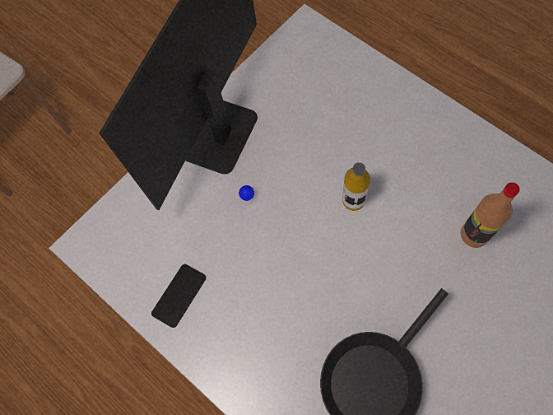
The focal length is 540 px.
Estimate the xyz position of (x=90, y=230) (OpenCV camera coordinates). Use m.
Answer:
(-0.505, 0.064, 1.493)

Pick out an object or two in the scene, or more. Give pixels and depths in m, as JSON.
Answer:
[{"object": "pan", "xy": [375, 372], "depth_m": 1.296}, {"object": "bottle", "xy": [355, 187], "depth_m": 1.327}, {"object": "monitor", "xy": [184, 98], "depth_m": 1.271}]

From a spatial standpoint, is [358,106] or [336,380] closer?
[336,380]

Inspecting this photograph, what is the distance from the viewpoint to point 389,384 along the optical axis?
1283 millimetres

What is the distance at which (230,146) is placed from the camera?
1.55 metres

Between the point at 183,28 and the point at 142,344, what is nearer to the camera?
the point at 183,28

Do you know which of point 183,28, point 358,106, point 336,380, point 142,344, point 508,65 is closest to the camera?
point 183,28

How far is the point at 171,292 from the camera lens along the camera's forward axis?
1403 millimetres

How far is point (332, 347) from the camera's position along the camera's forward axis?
1329 millimetres

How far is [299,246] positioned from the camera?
4.704 feet

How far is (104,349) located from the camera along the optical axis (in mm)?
2166

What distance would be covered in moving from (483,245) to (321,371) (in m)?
0.54

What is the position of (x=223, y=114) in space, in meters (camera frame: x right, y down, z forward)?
(-0.143, -0.253, 1.466)

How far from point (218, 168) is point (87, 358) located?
111.0 cm

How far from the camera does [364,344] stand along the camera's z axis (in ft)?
4.33

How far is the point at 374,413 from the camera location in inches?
49.68

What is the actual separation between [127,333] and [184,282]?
0.91 m

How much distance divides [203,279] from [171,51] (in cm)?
58.3
